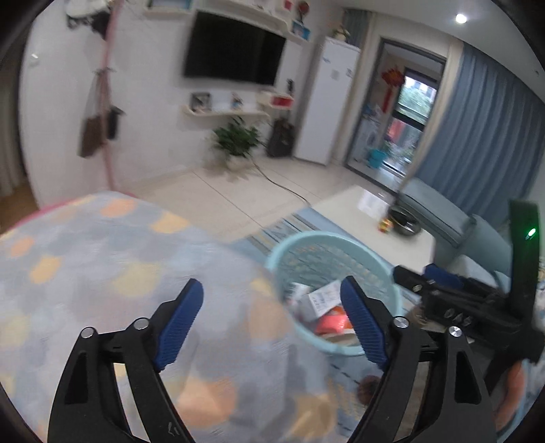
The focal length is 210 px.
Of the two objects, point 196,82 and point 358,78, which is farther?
point 358,78

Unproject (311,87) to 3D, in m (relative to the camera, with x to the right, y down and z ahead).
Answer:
(0.472, -1.681, 2.099)

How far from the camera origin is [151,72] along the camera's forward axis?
1038 mm

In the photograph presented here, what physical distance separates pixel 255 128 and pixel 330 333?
87.88 inches

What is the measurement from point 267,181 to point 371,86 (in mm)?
2114

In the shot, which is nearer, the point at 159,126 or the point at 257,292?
the point at 257,292

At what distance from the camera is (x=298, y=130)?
8.453ft

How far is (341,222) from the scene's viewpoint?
0.965 m

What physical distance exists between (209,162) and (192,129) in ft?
1.366

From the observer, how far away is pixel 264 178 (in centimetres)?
204.6

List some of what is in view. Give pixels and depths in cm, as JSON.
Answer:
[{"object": "patterned cover", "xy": [101, 272], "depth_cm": 16.3}]

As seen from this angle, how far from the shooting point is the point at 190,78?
51.45 inches

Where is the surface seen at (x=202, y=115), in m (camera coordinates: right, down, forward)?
(-0.586, -0.925, 1.505)

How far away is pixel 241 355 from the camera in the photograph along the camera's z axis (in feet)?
0.484

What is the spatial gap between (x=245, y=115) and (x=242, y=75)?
0.458m

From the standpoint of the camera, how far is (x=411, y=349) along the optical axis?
5.3 centimetres

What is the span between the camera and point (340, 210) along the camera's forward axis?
1.053 m

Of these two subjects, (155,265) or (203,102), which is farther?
(203,102)
